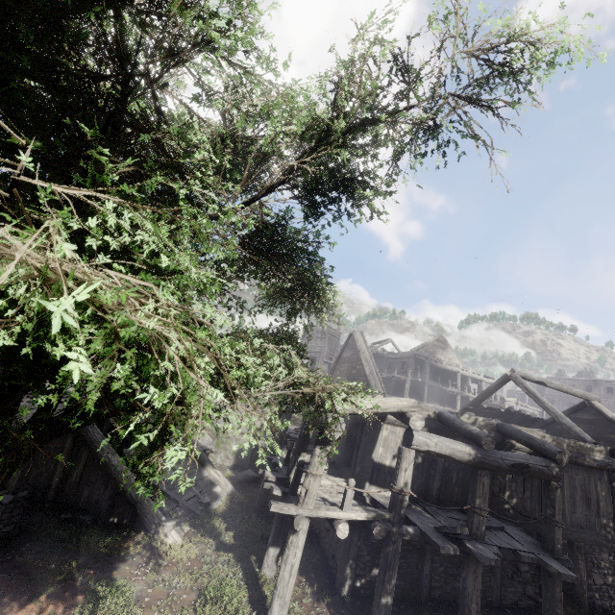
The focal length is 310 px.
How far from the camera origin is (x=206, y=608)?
7309 mm

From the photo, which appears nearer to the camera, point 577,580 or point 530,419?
point 577,580

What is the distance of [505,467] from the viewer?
27.9 ft

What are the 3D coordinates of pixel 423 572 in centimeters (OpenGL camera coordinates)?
(356, -815, -946)

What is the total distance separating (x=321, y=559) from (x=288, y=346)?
8.85m

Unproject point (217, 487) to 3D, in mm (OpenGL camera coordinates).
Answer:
(-4248, -8519, -14539)

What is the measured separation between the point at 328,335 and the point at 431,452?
93.1ft

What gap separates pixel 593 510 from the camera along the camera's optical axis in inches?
435

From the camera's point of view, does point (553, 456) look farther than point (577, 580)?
Yes

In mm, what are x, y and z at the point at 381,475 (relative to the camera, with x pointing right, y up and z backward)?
(2413, -5504, -10094)

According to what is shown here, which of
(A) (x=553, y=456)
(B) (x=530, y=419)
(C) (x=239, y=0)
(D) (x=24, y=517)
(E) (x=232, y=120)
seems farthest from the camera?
(B) (x=530, y=419)

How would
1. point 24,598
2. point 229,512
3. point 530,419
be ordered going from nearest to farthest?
point 24,598 < point 229,512 < point 530,419

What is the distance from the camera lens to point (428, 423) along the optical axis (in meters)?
10.7

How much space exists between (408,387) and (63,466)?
2661 cm

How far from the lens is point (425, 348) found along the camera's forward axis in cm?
3547

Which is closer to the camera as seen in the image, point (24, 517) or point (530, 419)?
point (24, 517)

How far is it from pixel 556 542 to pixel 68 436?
16.4 metres

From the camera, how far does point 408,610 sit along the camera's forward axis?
28.8 feet

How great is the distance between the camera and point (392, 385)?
105 ft

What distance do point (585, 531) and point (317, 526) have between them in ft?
31.2

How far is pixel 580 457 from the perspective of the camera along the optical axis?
1141cm

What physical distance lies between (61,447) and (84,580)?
225 inches

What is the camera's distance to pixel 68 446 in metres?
11.7
